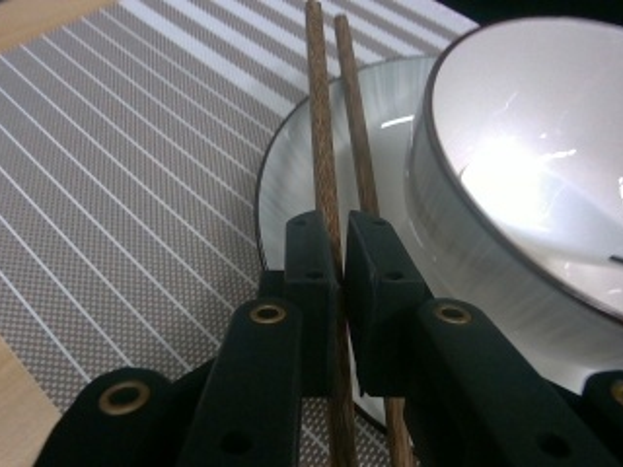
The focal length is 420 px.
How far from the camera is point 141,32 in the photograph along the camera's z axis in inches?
9.53

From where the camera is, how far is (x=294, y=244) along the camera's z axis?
9.2cm

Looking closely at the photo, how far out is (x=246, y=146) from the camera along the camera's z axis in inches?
7.91

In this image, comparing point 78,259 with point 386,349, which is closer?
point 386,349

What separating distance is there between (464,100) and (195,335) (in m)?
0.124

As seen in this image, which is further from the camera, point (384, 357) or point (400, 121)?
point (400, 121)

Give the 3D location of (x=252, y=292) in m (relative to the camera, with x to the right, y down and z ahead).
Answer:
(-0.023, 0.023, 0.162)

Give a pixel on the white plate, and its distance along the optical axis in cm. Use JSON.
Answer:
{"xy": [293, 183], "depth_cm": 16.7}

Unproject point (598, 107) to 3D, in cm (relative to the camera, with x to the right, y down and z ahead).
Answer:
(10.0, -4.4, 15.1)

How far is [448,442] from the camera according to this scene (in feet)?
0.203

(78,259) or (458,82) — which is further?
(78,259)

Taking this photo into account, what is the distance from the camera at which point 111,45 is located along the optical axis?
23.4cm

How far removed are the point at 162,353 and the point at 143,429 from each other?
0.331 feet

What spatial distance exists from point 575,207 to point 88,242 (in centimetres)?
18.3

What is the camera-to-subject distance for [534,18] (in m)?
0.145

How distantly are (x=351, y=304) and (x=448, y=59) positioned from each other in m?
0.084

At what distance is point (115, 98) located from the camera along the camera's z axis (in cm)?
21.1

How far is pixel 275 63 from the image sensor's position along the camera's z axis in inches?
9.32
